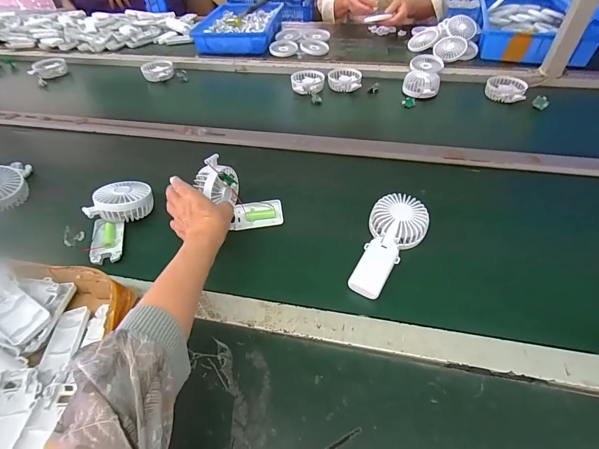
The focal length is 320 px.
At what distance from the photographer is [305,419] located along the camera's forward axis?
354 millimetres

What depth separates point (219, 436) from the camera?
0.341m

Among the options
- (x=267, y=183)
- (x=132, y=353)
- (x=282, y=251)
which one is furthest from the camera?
(x=267, y=183)

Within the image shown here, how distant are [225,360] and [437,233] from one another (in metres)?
0.422

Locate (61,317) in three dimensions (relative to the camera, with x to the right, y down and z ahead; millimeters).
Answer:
(-310, 122, 420)

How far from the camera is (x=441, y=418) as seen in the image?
349 millimetres

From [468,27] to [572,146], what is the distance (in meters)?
0.455

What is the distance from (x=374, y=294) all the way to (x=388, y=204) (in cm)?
15.0

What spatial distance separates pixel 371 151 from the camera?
65.8 centimetres

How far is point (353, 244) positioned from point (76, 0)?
71.46 inches

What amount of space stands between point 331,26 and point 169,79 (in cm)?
64.2

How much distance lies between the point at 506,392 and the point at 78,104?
1326 mm

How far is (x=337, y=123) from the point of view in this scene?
0.871m

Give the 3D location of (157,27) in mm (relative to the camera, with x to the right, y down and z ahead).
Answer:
(-491, -681, 1114)

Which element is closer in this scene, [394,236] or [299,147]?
[394,236]

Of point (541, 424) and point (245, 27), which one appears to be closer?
point (541, 424)

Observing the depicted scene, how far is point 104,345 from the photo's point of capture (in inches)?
9.98

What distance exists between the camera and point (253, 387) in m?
0.375

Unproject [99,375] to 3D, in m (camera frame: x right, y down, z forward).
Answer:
(-0.142, 0.108, 0.229)

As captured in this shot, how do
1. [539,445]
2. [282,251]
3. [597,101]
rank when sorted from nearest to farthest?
[539,445], [282,251], [597,101]

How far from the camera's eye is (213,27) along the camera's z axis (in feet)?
3.589

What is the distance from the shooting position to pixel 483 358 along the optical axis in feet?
1.251

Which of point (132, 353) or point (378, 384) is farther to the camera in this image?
point (378, 384)
